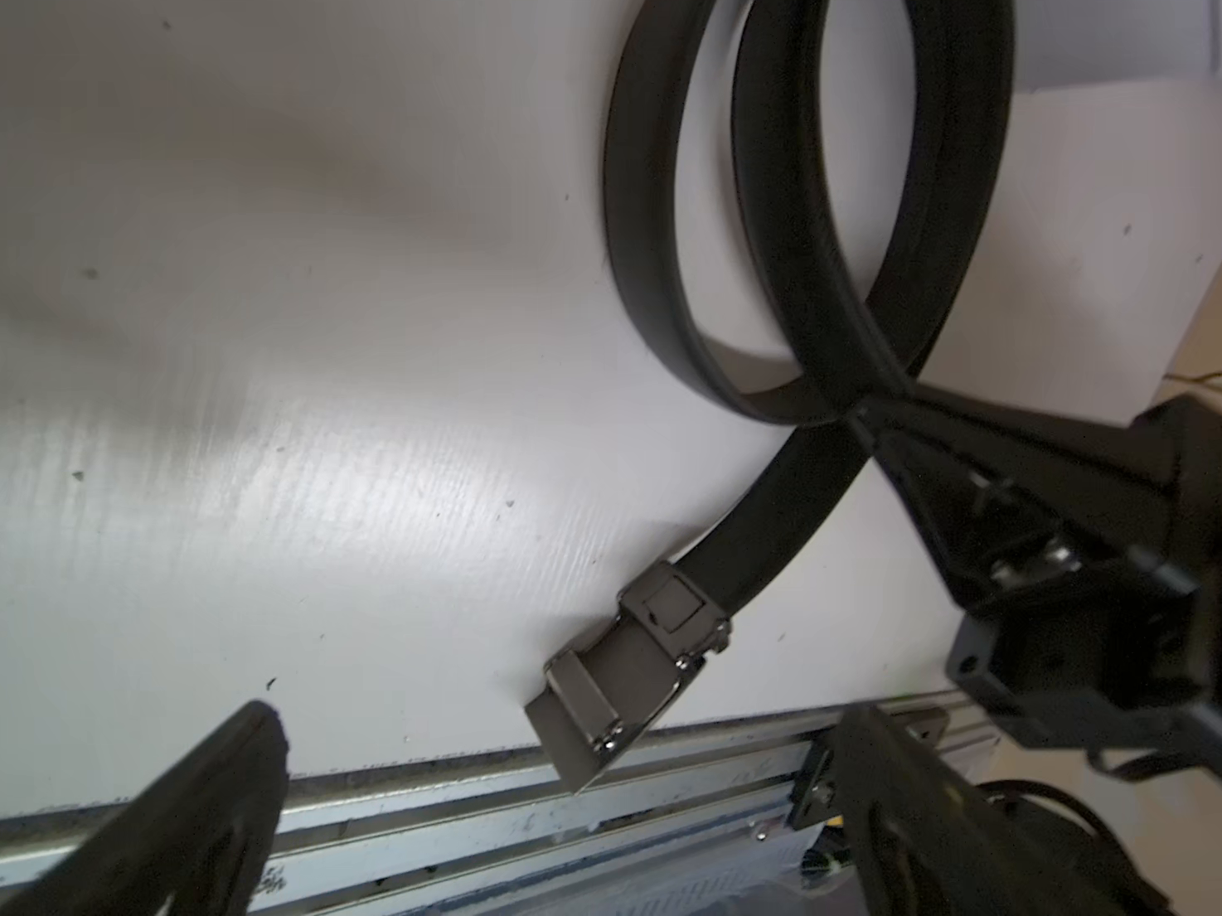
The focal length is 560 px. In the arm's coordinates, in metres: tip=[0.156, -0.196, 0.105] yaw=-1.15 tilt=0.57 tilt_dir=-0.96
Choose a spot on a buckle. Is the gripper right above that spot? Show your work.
Buckle: at (629, 678)
Spot straight below the gripper: (399, 494)
Offset right in the image ~ 0.074 m
Offset up in the image ~ -0.087 m
Image right, in the arm's axes = (cos(yaw), sin(yaw)) = (cos(-1.15), sin(-1.15)) = (0.408, -0.913)
Image up, in the arm's axes = (-sin(yaw), cos(yaw)) = (0.913, 0.408)
Move = offset right * image right + offset up * image up = 0.074 * (0.408, -0.913) + (-0.087) * (0.913, 0.408) = (-0.049, -0.103) m
New position = tip + move = (0.156, -0.196) + (-0.049, -0.103) = (0.107, -0.299) m
Distance to move = sqrt((-0.049)**2 + (-0.103)**2) = 0.114 m
Lined up (within 0.02 m)? 0.114 >= 0.02, so no
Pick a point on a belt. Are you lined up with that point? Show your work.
Belt: at (644, 205)
Spot straight below the gripper: (399, 494)
Offset right in the image ~ 0.075 m
Offset up in the image ~ 0.076 m
Image right, in the arm's axes = (cos(yaw), sin(yaw)) = (cos(-1.15), sin(-1.15)) = (0.408, -0.913)
Image up, in the arm's axes = (-sin(yaw), cos(yaw)) = (0.913, 0.408)
Move = offset right * image right + offset up * image up = 0.075 * (0.408, -0.913) + 0.076 * (0.913, 0.408) = (0.100, -0.037) m
New position = tip + move = (0.156, -0.196) + (0.100, -0.037) = (0.256, -0.233) m
Distance to move = sqrt(0.100**2 + (-0.037)**2) = 0.107 m
Lined up (within 0.02 m)? 0.107 >= 0.02, so no
